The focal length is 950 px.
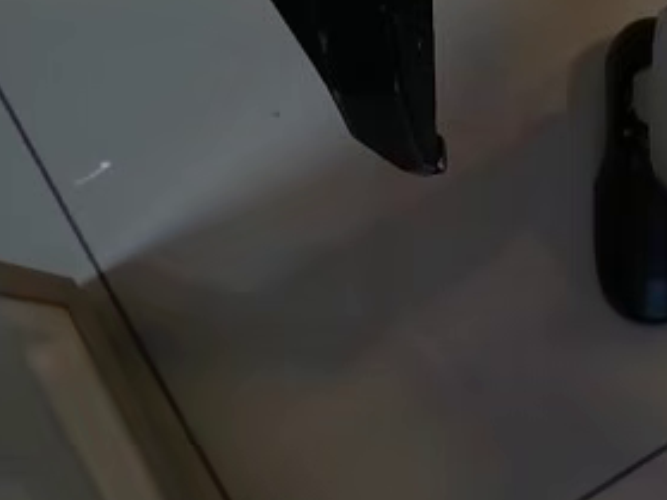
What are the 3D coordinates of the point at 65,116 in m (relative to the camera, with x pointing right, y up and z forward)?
(-0.180, 0.091, 0.683)

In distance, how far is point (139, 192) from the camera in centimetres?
66.8

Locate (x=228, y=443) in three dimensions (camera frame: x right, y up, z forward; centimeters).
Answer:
(-6.8, -12.7, 63.3)

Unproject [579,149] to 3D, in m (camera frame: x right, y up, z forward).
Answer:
(0.166, 0.068, 0.622)

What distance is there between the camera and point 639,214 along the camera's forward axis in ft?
1.886

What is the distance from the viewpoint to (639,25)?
60.7 cm

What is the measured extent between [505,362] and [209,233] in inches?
8.56

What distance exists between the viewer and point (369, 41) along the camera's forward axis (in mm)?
84

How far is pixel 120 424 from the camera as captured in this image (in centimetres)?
57.3

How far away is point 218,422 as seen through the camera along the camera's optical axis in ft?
2.087

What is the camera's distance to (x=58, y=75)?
687 millimetres

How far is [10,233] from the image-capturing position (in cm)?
67.5

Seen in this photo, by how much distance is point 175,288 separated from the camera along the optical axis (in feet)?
2.149
